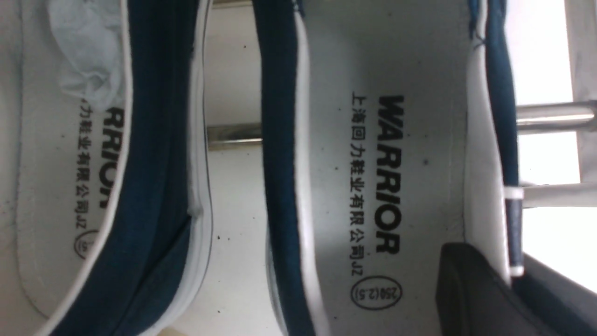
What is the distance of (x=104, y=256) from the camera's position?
0.10 meters

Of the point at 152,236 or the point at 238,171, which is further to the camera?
the point at 238,171

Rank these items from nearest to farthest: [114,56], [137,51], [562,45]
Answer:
1. [137,51]
2. [114,56]
3. [562,45]

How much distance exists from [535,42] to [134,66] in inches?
8.53

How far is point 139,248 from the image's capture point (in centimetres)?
10.9

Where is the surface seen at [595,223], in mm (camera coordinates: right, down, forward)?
(161, 28, 230)

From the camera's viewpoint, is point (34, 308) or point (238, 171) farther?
point (238, 171)

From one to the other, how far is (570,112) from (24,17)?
20.7cm

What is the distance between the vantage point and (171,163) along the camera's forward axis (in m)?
0.12

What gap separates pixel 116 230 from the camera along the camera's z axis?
10.4 centimetres

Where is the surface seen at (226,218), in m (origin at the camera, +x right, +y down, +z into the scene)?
(-0.041, 0.026, 0.242)

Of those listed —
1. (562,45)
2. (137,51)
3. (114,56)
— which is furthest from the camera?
(562,45)

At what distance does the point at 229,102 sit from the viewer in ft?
0.79

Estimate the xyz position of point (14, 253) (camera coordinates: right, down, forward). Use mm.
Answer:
(-100, 29, 149)

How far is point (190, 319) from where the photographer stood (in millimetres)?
241

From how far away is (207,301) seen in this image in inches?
9.49

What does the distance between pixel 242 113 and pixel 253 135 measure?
0.230 ft

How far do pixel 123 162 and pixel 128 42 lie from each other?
1.22 inches

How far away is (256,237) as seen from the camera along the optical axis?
0.24 meters

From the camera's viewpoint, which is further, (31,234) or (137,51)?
(31,234)

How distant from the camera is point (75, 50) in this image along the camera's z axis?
0.14 meters

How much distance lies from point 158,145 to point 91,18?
5.8 cm
